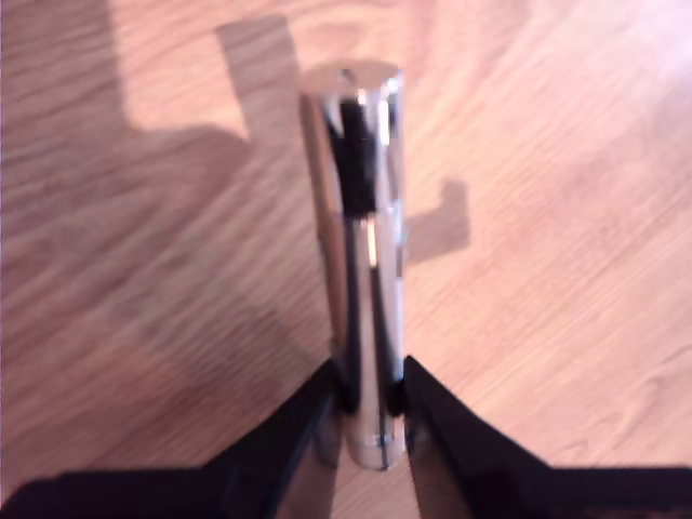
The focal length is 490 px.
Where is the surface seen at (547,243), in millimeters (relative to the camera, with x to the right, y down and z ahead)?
(63, -9, 163)

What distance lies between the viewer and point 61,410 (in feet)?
0.39

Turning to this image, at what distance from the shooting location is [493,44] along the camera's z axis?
138 mm

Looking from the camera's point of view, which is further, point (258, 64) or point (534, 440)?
point (534, 440)

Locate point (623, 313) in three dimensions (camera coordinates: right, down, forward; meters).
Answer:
(0.099, 0.016, 0.185)

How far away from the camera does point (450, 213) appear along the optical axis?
0.480ft

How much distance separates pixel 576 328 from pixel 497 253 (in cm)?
4.8

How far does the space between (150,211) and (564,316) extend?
0.14 metres

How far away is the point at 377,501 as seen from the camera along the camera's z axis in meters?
0.16

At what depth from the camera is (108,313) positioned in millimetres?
118

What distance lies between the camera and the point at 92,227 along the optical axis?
4.40 inches

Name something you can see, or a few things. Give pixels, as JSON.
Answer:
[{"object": "metallic laser pointer", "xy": [362, 249]}]

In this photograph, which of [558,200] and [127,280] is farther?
[558,200]

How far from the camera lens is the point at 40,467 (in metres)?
0.12

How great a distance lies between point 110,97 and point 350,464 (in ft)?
0.40

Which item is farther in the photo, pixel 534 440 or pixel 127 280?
pixel 534 440

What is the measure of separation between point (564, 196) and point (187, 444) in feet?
0.45

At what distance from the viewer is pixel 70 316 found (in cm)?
11.5
